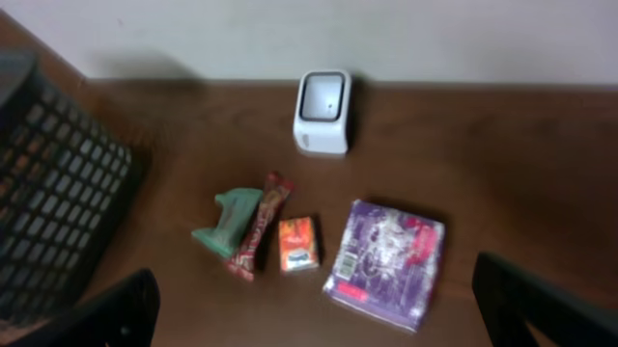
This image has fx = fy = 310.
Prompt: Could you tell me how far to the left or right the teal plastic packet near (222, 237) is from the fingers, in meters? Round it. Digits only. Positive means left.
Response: 0.13

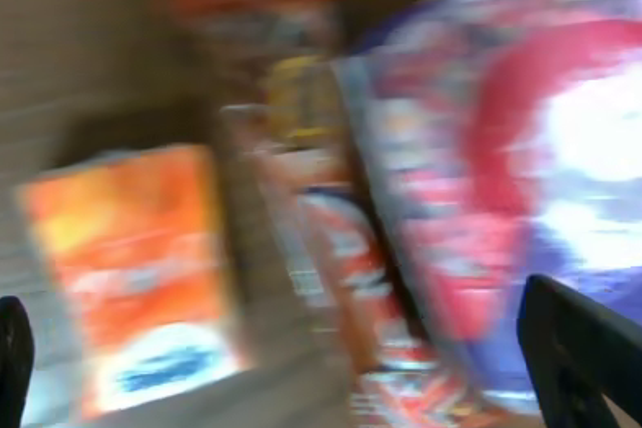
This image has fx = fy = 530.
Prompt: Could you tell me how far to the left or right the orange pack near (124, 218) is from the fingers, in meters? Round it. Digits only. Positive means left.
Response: 0.04

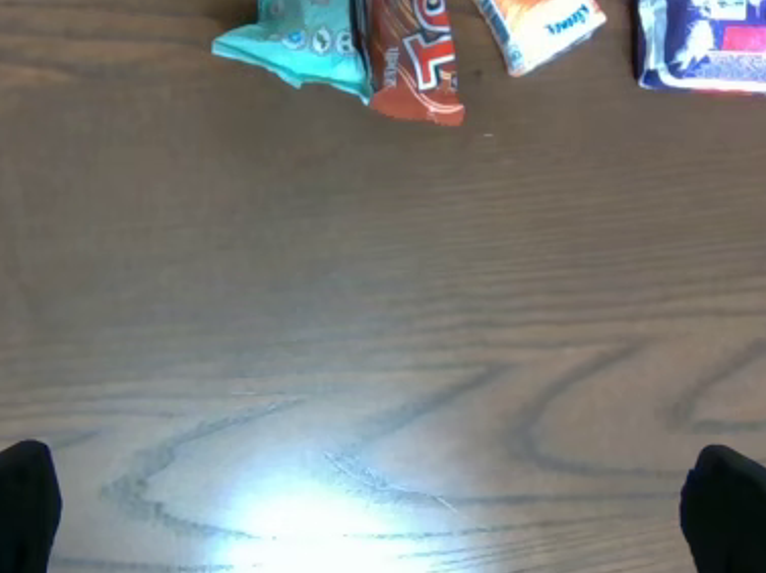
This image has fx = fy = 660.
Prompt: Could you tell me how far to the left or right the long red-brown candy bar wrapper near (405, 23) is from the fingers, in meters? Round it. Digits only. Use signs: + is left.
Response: -0.02

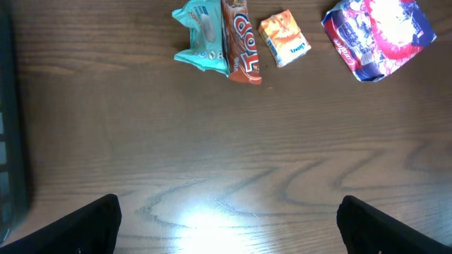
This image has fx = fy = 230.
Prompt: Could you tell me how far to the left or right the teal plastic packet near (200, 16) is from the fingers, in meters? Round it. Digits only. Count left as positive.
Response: 0.04

